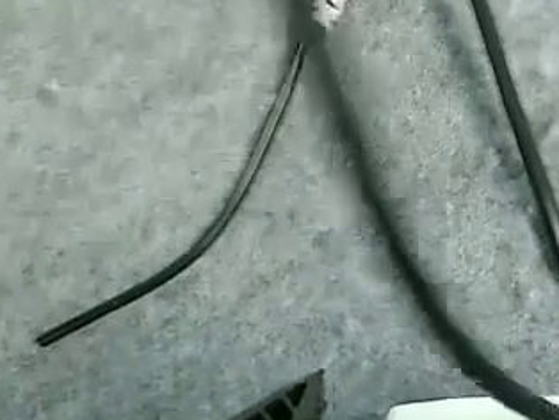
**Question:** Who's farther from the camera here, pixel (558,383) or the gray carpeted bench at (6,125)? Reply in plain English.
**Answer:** I'd go with the gray carpeted bench at (6,125).

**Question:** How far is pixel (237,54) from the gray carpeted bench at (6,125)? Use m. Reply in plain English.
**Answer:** My estimate is 0.078 m.

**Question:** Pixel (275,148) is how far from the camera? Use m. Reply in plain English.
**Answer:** 0.241 m from the camera.

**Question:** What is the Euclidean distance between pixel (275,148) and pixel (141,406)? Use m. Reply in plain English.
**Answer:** About 0.084 m apart.

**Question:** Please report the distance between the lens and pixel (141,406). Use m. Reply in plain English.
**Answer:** Roughly 0.227 m.

